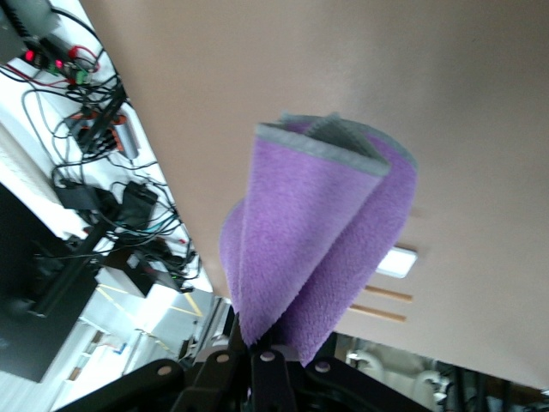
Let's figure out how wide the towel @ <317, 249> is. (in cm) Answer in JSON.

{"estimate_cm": 7.0}

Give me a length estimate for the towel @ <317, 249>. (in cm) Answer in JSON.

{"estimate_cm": 9.8}

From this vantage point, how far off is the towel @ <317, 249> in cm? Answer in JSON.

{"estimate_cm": 12.9}

